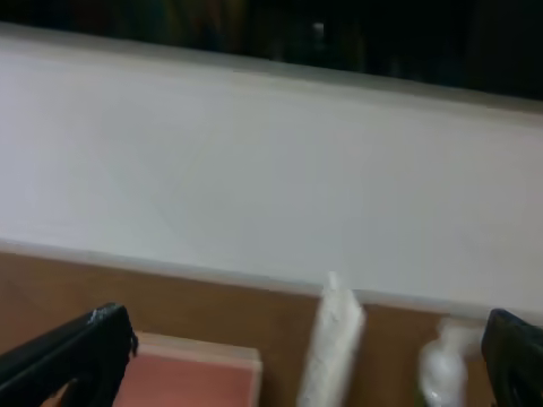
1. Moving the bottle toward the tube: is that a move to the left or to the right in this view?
left
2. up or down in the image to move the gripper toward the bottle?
down
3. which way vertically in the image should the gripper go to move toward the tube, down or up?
down
